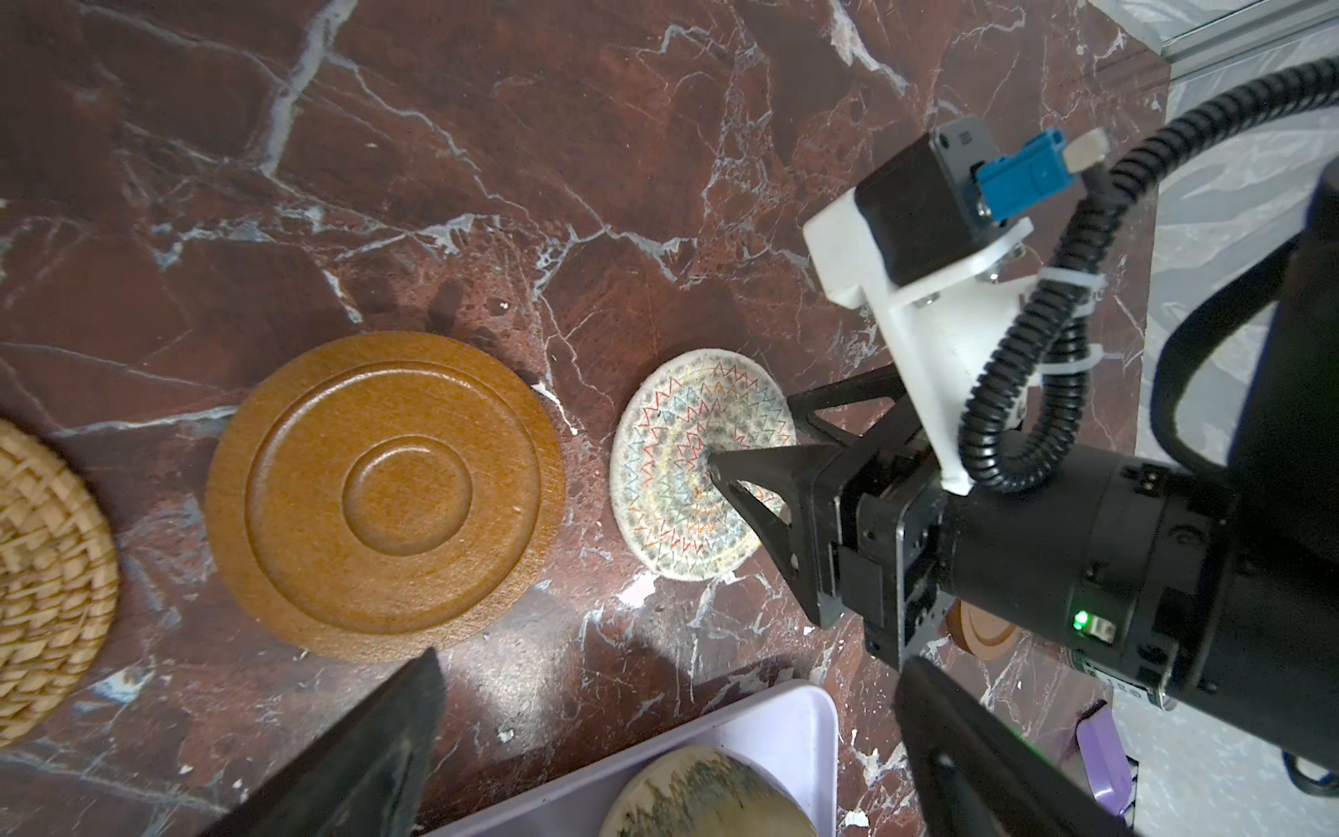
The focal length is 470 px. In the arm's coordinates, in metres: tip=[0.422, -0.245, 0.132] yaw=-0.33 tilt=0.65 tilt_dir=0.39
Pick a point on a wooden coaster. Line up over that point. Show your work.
Wooden coaster: pixel (384, 492)
Where the gripper would land: (536, 538)
Offset right in the picture ~ -0.051 m
Offset up in the picture ~ 0.022 m
Picture right, in the arm's axes = (cos(yaw), sin(yaw)) = (cos(-0.33), sin(-0.33)) = (0.946, -0.324)
Picture up, in the arm's axes = (-sin(yaw), cos(yaw)) = (0.324, 0.946)
Move = offset right * picture right + offset up * picture up = -0.051 * (0.946, -0.324) + 0.022 * (0.324, 0.946) = (-0.041, 0.037) m
Goal = tip + move = (0.422, -0.245) + (-0.041, 0.037) = (0.381, -0.208) m
Length of the move = sqrt((-0.041)**2 + 0.037**2) = 0.055 m
Lined up already (within 0.02 m)? 0.055 >= 0.02, so no
